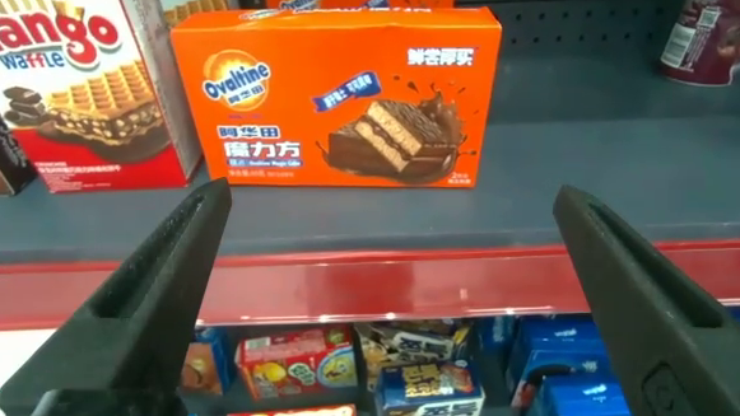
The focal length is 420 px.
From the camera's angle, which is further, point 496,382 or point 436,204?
point 496,382

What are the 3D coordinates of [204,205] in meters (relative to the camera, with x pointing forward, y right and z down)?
(0.109, -0.044, -0.001)

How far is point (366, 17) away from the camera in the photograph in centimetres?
21.6

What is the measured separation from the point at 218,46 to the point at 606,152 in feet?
0.856

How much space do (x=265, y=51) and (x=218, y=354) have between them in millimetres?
431

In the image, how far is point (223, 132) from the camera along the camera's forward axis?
23.5 centimetres

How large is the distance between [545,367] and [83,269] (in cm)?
46.8

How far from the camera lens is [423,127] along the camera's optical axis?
23.6 centimetres

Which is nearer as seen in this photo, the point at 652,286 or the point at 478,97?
the point at 652,286

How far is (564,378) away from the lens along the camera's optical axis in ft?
1.488

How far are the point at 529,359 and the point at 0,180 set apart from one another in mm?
509

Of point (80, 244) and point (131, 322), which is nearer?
point (131, 322)

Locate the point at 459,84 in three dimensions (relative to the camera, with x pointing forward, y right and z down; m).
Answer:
(0.223, 0.047, -0.065)

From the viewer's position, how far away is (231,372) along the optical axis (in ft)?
1.790

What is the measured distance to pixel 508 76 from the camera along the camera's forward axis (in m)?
0.392

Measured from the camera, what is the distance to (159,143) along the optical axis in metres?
0.237

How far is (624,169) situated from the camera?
281 mm

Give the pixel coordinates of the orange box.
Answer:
(334, 94)
